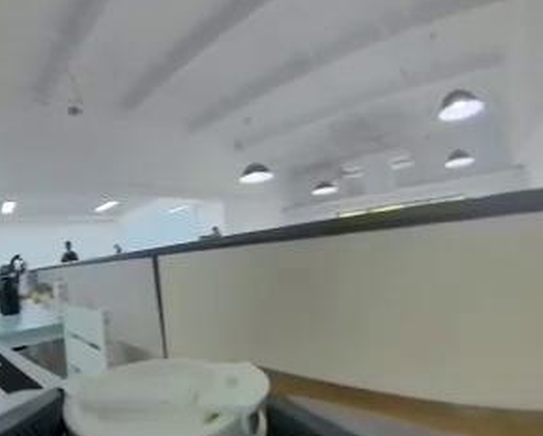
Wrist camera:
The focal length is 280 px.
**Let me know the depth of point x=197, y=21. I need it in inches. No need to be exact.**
118 inches

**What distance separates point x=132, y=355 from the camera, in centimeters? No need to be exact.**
85 centimeters

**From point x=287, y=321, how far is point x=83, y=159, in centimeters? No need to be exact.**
449 centimeters

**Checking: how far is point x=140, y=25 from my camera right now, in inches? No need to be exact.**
107 inches

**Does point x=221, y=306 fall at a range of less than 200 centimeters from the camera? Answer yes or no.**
yes

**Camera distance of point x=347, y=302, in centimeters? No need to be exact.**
48 centimeters

